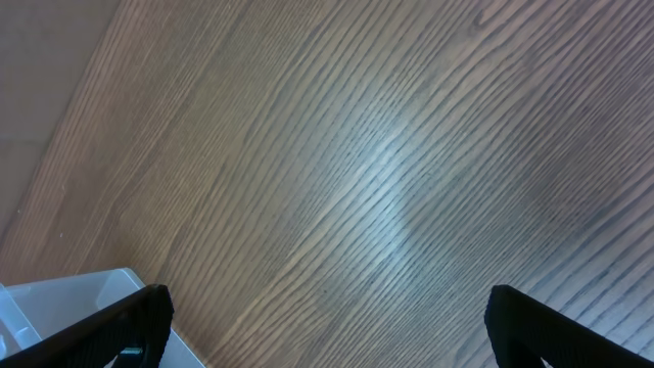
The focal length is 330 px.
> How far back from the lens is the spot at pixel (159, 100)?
390 millimeters or so.
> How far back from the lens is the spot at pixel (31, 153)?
461 millimeters or so.
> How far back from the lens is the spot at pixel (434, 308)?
283 millimeters or so.
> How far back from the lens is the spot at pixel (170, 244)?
387 millimeters or so.
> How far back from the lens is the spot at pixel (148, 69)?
395 millimeters or so.
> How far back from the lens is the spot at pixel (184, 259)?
380 millimeters or so.
